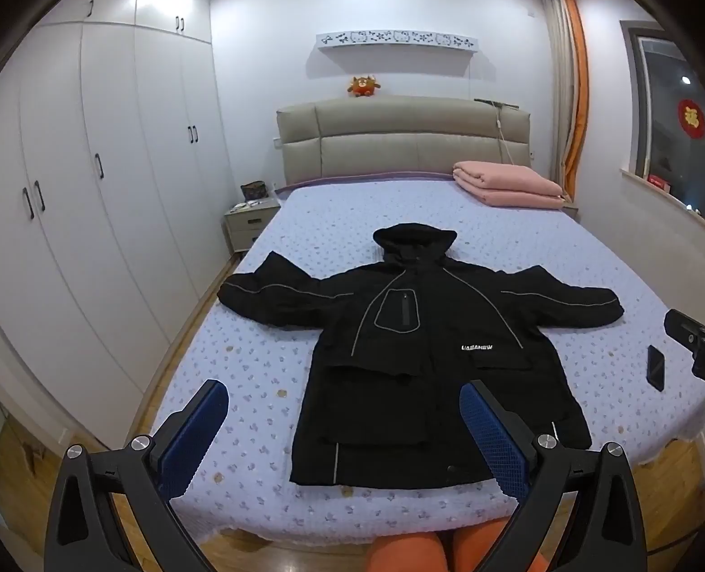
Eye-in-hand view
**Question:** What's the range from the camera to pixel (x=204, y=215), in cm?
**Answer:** ~167.4 centimetres

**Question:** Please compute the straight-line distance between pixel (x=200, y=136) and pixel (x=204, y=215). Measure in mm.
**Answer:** ~576 millimetres

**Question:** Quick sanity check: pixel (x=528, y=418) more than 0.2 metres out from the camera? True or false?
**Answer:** true

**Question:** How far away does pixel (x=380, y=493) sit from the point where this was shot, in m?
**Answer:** ~0.343 metres

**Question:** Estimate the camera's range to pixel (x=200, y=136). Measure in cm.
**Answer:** ~149.7 centimetres

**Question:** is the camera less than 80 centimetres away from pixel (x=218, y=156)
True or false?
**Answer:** false

